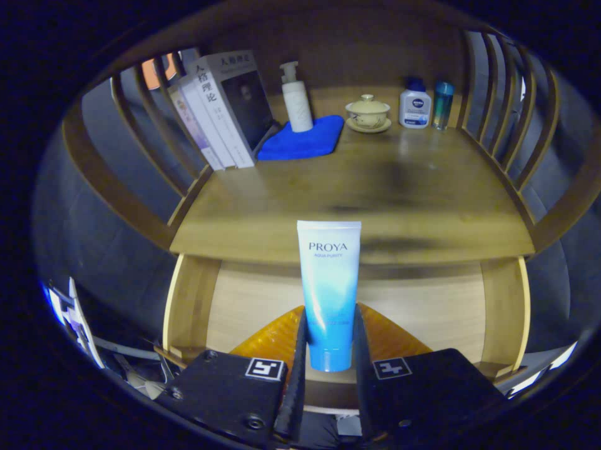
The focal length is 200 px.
**Question:** Determine whether the upright white-to-blue plastic tube near (328, 290) or the wooden countertop near (365, 206) is closer to the camera.
**Answer:** upright white-to-blue plastic tube

**Question:** Determine whether the spot at (439, 132) or the open wooden drawer near (190, 306) is closer to the camera.
**Answer:** open wooden drawer near (190, 306)

**Question:** Determine whether the spot at (267, 339) or the spot at (365, 375) is closer to the camera.
**Answer:** spot at (365, 375)

**Question:** Determine whether the spot at (429, 351) or the spot at (310, 295) is closer to the camera.
**Answer:** spot at (429, 351)

